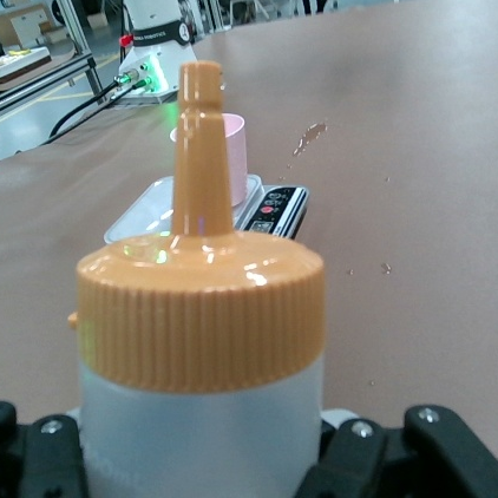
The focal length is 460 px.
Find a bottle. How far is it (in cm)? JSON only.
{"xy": [200, 321], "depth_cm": 7.4}
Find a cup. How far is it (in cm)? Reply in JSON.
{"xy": [234, 123], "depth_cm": 46.6}
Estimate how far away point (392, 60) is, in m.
0.938
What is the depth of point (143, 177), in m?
0.689
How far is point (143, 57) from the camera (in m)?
1.015
